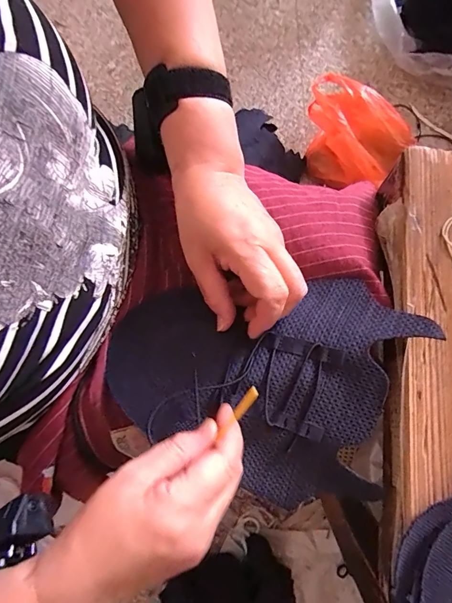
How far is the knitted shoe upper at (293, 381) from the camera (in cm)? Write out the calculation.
Edge pixels: (111, 338), (444, 338)
Physical span ≈ 27.2 cm
Span in the image = 444 − 111 = 333 px
Focal length ≈ 370 px
Distance = focal length × physical span / span in the image = 370 × 27.2 / 333 = 30.2 cm
